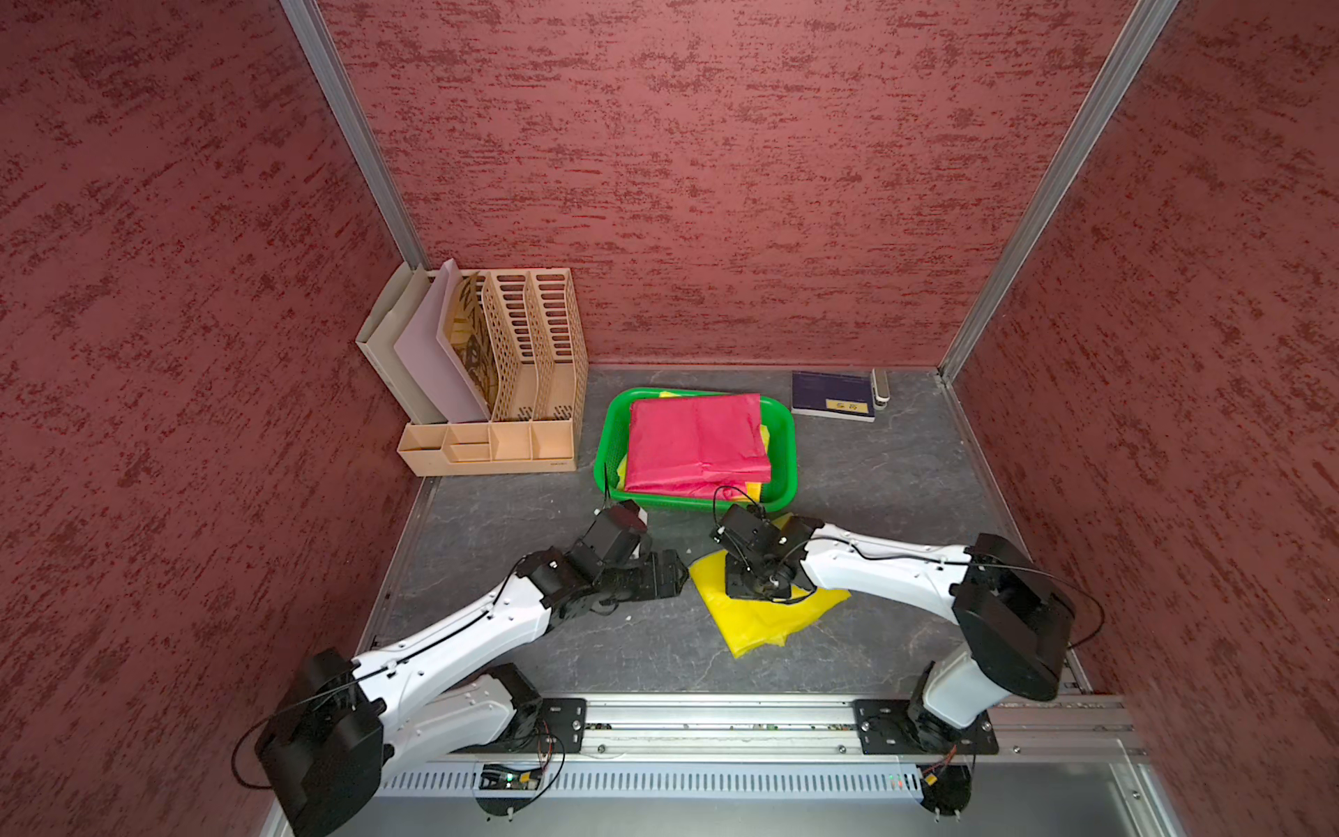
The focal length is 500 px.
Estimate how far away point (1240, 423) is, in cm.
61.5
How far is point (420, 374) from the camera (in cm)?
91.5
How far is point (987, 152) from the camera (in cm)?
87.4
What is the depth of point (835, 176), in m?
0.903
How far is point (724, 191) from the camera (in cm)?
92.0
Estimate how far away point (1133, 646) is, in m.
0.759
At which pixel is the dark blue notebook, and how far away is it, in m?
(826, 396), 1.160 m
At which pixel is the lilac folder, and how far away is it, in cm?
(426, 350), 91.9 cm
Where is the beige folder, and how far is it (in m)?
(377, 340), 0.855 m
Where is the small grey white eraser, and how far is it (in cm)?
(878, 401), 114.3 cm
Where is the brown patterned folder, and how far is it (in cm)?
(470, 331), 101.4 cm
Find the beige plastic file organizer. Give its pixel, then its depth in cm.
(532, 427), 100.5 cm
